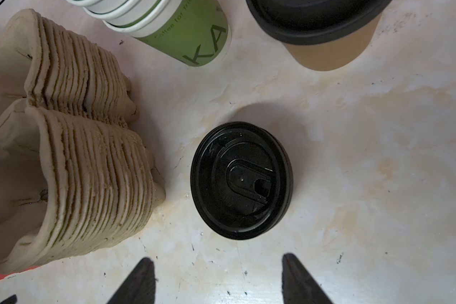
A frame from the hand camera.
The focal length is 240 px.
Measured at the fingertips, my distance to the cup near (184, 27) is 6.7 in.
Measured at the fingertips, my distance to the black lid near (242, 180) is 4.9 in.
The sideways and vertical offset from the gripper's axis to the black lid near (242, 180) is 0.8 in to the right and 1.8 in down.
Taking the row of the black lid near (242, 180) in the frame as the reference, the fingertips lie below it.
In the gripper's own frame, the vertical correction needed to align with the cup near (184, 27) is 2.8 in up.
